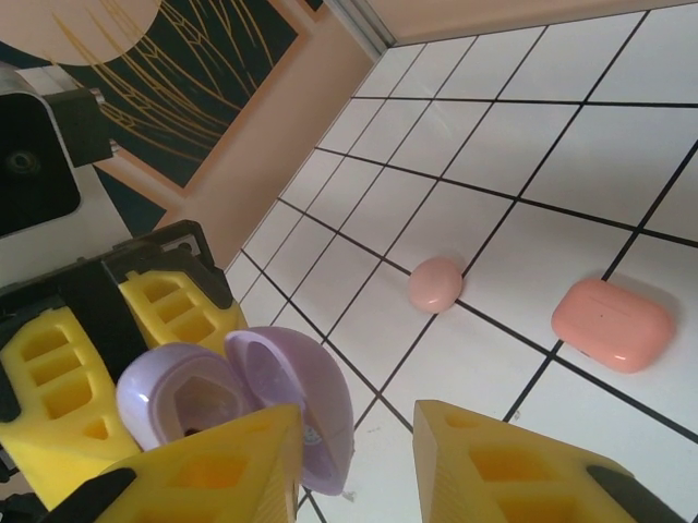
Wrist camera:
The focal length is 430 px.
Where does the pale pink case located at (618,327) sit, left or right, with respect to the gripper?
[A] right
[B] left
[A]
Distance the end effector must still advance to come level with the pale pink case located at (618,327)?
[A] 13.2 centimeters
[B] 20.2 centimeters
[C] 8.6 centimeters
[A]
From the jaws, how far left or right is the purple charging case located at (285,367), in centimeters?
left by 1.6 centimeters
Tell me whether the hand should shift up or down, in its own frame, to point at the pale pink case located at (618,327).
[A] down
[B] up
[A]
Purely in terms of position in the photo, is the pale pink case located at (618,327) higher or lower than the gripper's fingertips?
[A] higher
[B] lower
[A]
